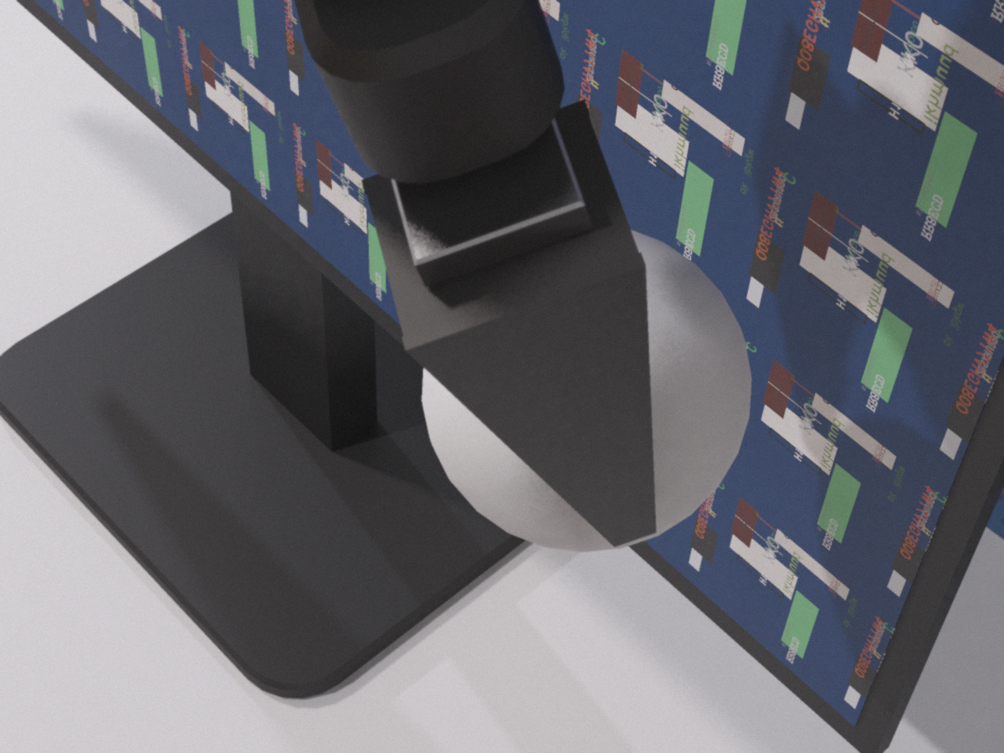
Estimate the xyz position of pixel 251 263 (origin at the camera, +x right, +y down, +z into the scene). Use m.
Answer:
(-0.099, -0.045, 0.737)

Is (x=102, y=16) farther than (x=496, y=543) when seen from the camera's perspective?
No

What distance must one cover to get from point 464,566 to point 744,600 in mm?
208

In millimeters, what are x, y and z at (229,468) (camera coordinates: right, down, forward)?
(-113, 38, 775)

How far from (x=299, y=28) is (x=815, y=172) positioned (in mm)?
212

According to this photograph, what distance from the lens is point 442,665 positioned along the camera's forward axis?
2.405ft

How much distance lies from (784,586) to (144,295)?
1.282ft

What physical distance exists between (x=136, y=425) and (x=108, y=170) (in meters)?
0.16

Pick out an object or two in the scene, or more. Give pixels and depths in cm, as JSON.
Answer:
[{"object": "monitor", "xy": [707, 158], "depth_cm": 45.6}]

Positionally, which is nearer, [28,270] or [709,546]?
[709,546]

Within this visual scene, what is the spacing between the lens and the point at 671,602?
2.476 feet

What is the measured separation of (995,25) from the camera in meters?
0.36

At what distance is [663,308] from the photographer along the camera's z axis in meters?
0.35

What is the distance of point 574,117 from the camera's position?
260mm

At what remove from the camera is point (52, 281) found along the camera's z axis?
847mm

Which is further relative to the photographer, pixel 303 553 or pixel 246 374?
pixel 246 374

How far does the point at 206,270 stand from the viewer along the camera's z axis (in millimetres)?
841

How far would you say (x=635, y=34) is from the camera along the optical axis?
0.45m
